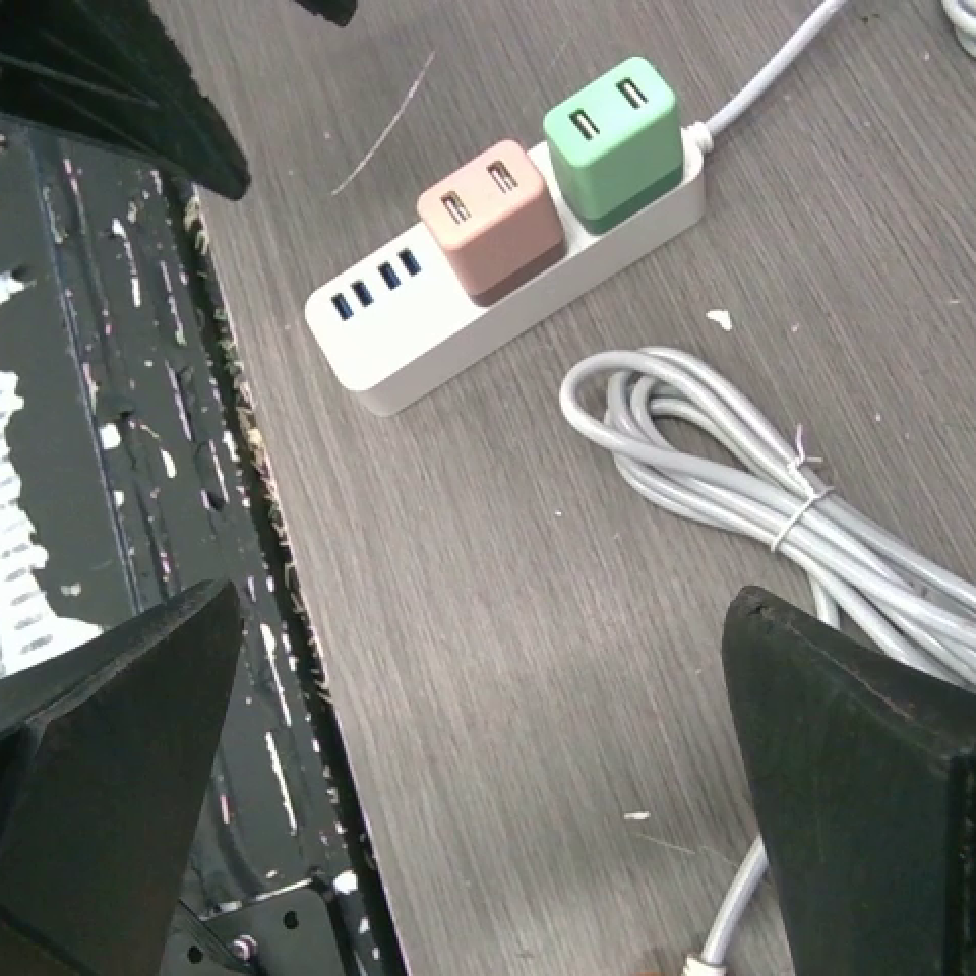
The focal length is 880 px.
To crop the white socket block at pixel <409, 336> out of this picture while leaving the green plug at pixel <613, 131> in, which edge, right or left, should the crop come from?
Left

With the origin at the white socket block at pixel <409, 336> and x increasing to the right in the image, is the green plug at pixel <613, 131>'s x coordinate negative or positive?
Positive

